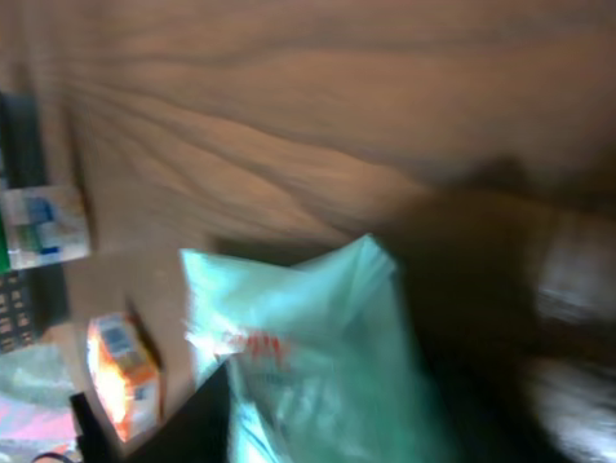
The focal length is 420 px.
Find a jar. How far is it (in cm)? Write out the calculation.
Position in the image: (26, 224)
Edges: (19, 189), (33, 267)
Apparent size = sqrt((33 - 19)**2 + (267 - 189)**2) = 79 px
Actual size ~ 6.3 cm
Distance = focal length * actual size / apparent size = 420 * 6.3 / 79 = 33.5 cm
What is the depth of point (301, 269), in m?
0.124
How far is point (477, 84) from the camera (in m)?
0.075
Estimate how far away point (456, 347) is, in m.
0.089
